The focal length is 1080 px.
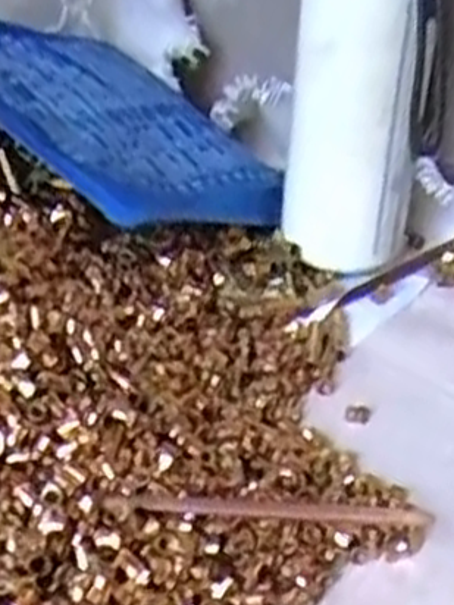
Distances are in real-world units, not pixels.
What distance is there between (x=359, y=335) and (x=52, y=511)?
0.22 metres

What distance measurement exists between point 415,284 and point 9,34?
0.28m

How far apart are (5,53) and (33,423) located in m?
0.27

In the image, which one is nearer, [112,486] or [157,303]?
[112,486]

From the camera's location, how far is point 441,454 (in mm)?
523

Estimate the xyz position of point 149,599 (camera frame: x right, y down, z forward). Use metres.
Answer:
(-0.032, 0.121, 0.432)

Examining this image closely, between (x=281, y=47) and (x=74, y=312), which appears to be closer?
(x=74, y=312)

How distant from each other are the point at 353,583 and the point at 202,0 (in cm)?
40.1

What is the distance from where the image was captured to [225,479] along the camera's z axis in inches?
18.80

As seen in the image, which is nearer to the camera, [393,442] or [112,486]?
[112,486]

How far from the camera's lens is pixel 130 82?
2.135ft

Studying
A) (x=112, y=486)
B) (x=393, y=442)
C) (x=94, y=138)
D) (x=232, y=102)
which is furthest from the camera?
(x=232, y=102)

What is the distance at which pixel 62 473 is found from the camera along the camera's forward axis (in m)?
0.46

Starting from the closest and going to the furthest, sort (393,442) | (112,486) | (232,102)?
1. (112,486)
2. (393,442)
3. (232,102)

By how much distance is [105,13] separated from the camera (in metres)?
0.71

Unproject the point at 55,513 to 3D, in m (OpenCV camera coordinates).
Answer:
(-0.070, 0.087, 0.443)

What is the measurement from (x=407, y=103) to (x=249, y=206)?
0.11 metres

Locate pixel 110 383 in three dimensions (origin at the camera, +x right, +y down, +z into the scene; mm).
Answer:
(-52, 37, 490)

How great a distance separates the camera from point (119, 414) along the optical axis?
477mm

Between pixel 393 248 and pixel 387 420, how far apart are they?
118 mm

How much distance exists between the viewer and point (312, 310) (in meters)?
0.60

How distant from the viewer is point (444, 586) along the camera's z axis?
450mm

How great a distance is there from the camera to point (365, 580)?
1.502 ft
